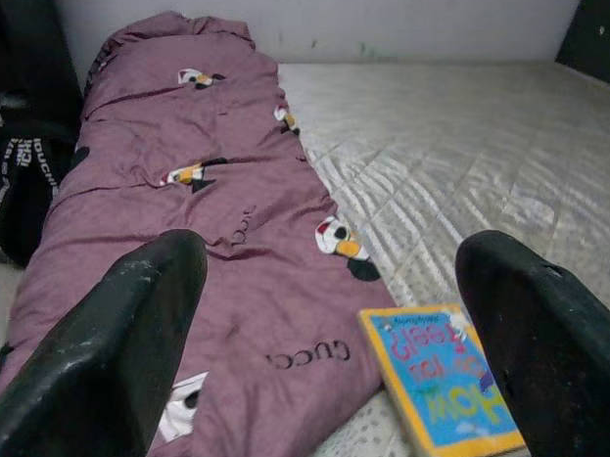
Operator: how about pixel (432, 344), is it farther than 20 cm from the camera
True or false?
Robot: True
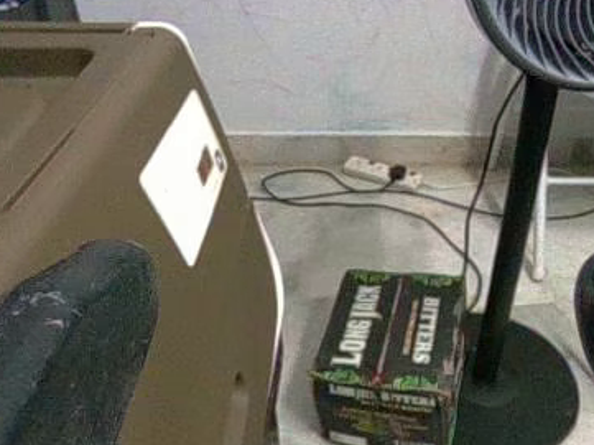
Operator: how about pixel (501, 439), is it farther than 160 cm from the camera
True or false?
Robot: False
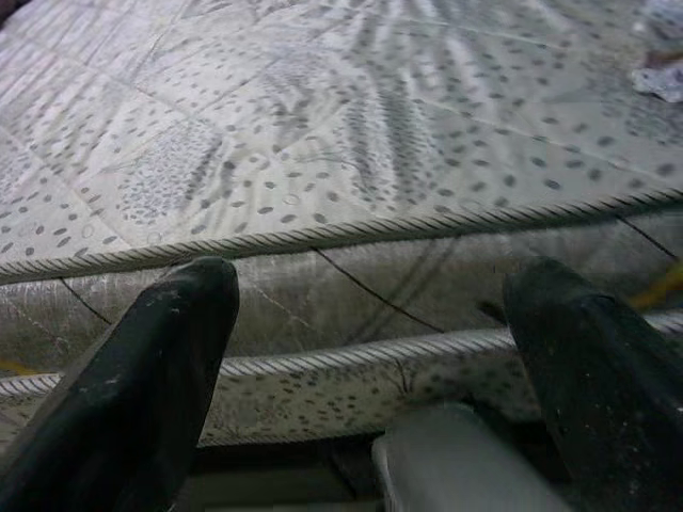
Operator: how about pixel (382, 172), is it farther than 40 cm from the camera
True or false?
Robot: False
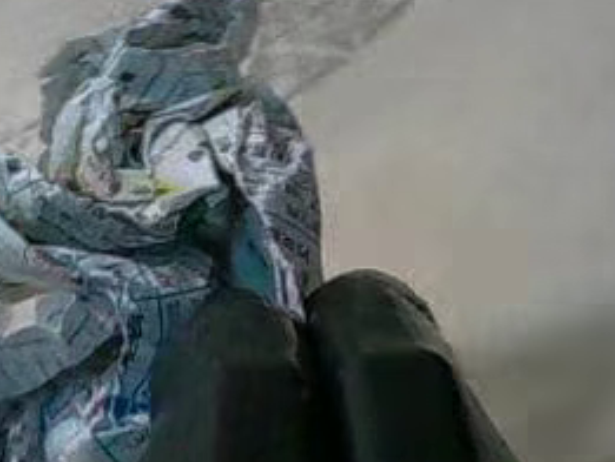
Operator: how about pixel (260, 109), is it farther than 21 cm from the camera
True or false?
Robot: False
